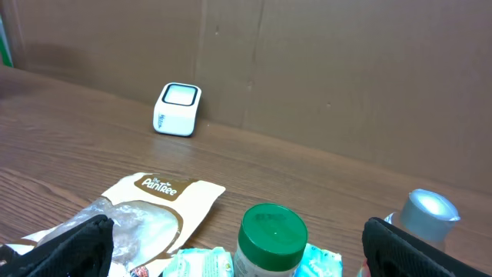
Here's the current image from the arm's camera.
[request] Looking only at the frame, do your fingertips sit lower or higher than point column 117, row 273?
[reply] Higher
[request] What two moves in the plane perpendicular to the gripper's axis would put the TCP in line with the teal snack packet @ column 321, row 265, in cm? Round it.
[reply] Right by 9 centimetres, down by 17 centimetres
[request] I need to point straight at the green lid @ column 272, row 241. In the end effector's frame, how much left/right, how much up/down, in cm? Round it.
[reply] Right by 3 centimetres, down by 11 centimetres
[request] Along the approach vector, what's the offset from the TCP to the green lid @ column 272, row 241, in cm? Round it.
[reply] About 9 centimetres
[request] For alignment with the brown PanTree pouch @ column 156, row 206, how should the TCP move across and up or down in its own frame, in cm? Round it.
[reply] Left by 11 centimetres, down by 13 centimetres
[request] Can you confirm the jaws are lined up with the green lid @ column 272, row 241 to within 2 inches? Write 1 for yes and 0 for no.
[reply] 0
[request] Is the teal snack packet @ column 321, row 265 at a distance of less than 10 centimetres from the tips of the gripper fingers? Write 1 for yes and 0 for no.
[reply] 0
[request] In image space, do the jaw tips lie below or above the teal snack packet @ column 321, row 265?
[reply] Above
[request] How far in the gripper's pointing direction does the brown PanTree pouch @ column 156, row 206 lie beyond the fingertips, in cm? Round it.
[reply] About 17 centimetres
